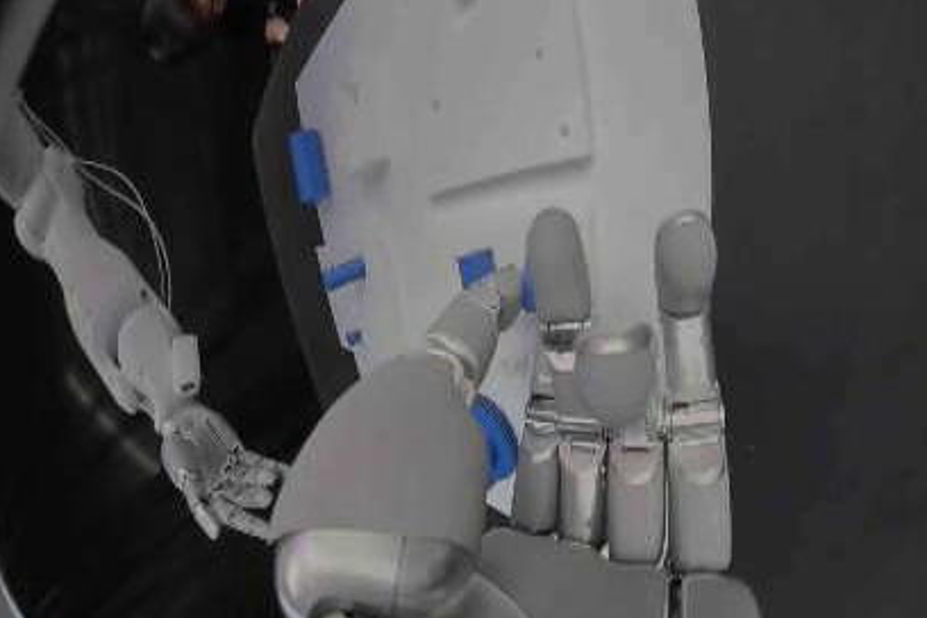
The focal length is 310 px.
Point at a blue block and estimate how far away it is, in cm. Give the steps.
Position in the image: (307, 160)
Opposite edges: (304, 129), (315, 206)
Size in pixels = √((315 − 304)² + (206 − 129)²) = 78 px
Real size ≈ 6.7 cm
Distance = focal length × real size / size in pixels = 310 × 6.7 / 78 = 26.6 cm
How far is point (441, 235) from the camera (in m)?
0.195
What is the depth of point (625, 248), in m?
0.127
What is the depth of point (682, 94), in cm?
9.0
